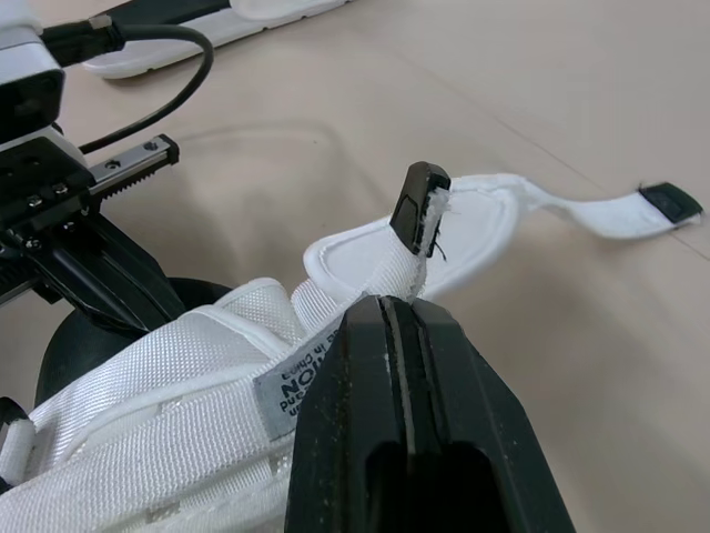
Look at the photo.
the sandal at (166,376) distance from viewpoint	12.1 cm
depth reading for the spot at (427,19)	33.2 cm
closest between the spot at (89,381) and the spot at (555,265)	the spot at (89,381)
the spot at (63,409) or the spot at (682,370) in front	the spot at (63,409)
